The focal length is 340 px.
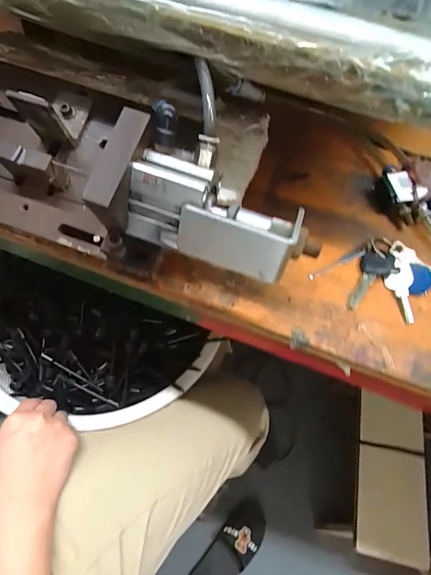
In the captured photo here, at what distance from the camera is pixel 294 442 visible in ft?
2.918

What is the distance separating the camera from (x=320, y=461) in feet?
2.823

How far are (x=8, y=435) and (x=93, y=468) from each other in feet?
0.284

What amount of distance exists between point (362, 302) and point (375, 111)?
149 millimetres

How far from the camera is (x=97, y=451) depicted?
0.361 meters

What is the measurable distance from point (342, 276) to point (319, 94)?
0.149 m

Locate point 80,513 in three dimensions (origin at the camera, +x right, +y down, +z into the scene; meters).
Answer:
(-0.122, 0.205, 0.305)

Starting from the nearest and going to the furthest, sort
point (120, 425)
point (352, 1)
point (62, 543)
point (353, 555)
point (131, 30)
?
point (352, 1) → point (131, 30) → point (62, 543) → point (120, 425) → point (353, 555)

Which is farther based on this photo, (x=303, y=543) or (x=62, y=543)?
(x=303, y=543)

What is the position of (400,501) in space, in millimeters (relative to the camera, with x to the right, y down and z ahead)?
(383, 445, 692)

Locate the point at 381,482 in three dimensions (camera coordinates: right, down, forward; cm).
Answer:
(35.7, 42.0, 71.9)

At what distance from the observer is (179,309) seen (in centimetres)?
32.1

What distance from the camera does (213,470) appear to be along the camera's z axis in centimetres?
39.5

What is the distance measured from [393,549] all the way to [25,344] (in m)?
0.765

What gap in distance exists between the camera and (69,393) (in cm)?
44.2

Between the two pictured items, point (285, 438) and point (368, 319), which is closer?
point (368, 319)

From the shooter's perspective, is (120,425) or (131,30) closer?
(131,30)

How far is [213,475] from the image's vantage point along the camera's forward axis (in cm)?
39.8

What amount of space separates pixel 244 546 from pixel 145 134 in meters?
0.863

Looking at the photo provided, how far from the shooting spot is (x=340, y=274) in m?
0.314

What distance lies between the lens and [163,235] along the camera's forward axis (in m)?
0.249

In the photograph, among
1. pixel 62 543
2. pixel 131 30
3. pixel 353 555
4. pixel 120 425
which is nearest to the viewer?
pixel 131 30

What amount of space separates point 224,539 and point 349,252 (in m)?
0.789
